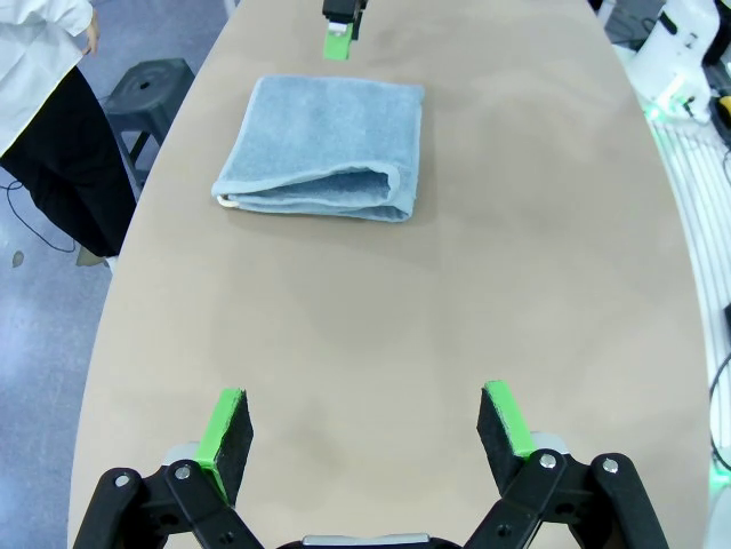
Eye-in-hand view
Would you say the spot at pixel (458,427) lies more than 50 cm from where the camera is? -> no
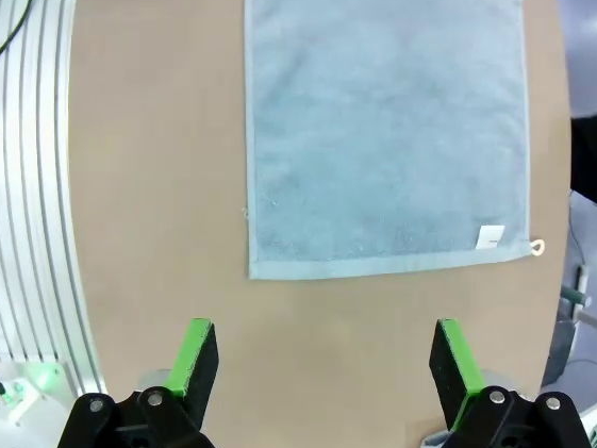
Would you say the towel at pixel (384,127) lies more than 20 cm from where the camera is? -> yes
